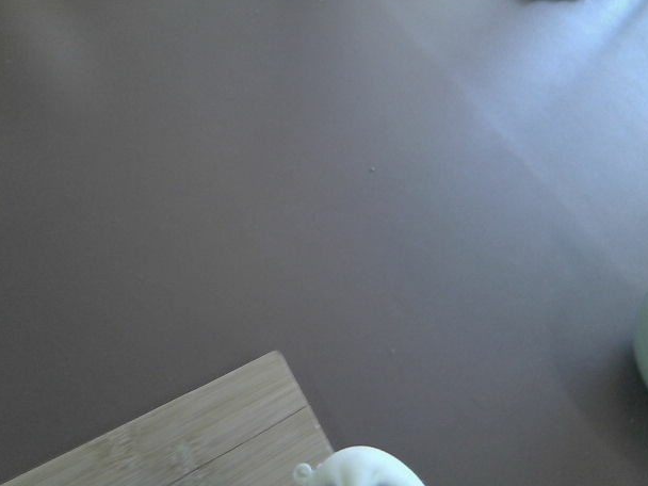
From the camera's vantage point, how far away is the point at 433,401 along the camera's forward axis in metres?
0.308

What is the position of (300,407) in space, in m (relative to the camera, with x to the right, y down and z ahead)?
(-0.013, 0.093, 0.277)

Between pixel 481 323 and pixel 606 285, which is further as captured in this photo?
pixel 606 285

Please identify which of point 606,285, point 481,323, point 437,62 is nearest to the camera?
point 481,323

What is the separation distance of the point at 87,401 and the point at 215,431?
2.59 inches

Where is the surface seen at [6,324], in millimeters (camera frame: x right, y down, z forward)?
(-166, 43, 257)

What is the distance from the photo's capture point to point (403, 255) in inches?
14.59

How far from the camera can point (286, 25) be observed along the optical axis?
501 millimetres

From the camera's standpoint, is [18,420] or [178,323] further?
[178,323]

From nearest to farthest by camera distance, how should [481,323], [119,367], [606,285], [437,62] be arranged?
1. [119,367]
2. [481,323]
3. [606,285]
4. [437,62]

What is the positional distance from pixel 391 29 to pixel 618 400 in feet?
1.425

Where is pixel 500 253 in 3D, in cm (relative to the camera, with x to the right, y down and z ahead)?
(14.4, 0.8, 40.7)

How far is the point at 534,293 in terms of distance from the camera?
0.389 metres

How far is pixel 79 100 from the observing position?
36.1cm

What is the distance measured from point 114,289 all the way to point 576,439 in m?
0.304

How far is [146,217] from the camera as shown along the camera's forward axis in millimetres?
321

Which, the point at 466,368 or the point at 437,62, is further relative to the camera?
the point at 437,62

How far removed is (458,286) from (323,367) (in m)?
0.131

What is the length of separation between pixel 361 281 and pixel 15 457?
0.719 feet

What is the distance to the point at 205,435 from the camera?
24.9 centimetres

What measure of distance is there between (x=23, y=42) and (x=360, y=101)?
0.279 m

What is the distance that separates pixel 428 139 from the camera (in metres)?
0.467

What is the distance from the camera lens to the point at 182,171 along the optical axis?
35.3 cm
